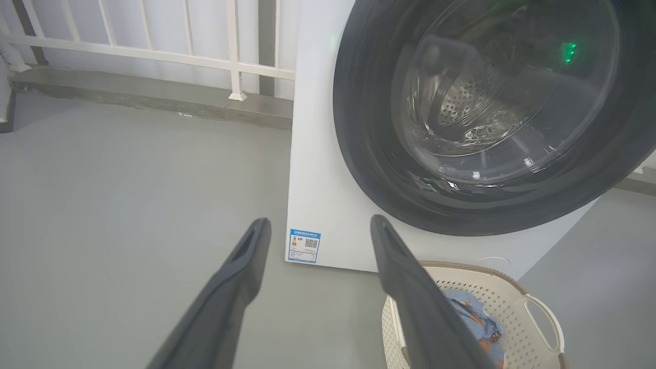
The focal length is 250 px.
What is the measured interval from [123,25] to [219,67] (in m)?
0.401

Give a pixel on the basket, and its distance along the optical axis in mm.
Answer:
(504,302), 492 mm

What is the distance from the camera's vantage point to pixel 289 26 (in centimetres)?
96.5

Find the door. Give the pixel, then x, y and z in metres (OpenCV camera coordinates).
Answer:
[359, 128], at (0.046, -0.068, 0.351)

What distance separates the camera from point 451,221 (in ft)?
1.424

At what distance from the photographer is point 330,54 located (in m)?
0.329

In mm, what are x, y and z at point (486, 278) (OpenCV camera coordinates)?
(326, 205, 506)

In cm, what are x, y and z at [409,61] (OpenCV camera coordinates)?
(11.0, -15.2, 33.2)

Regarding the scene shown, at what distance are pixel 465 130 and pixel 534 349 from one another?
1.318 ft

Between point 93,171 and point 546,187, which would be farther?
point 93,171

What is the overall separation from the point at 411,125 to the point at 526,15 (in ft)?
0.641

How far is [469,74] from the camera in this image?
1.236 ft

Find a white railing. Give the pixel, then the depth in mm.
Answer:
(150,51), 1019 mm

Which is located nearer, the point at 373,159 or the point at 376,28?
the point at 376,28

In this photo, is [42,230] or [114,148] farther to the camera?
[114,148]

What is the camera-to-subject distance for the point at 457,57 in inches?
14.07

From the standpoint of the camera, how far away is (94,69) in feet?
3.727

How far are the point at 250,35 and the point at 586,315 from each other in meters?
1.379

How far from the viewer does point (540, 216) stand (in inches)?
16.08

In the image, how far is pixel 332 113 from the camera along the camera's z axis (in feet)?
1.213
